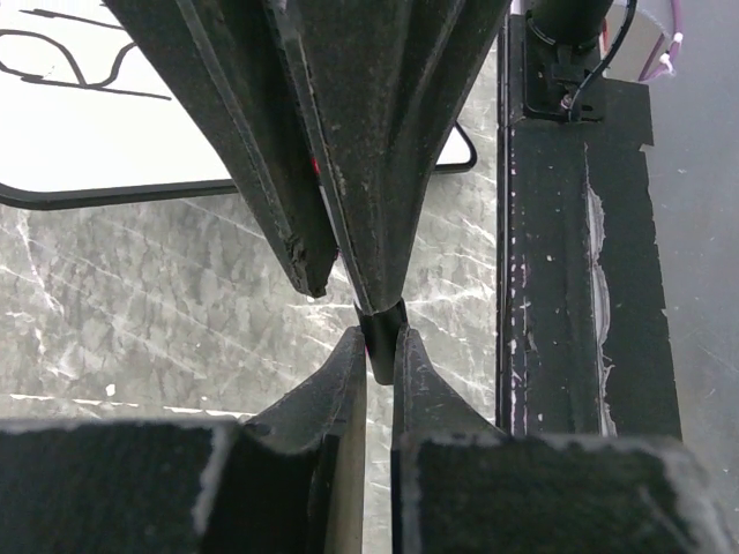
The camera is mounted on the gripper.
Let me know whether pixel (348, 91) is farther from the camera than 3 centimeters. Yes
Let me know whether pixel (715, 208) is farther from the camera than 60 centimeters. No
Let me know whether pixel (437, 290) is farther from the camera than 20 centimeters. Yes
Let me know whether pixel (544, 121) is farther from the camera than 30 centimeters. Yes
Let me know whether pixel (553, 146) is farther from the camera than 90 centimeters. No
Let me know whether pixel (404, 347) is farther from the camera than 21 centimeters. No
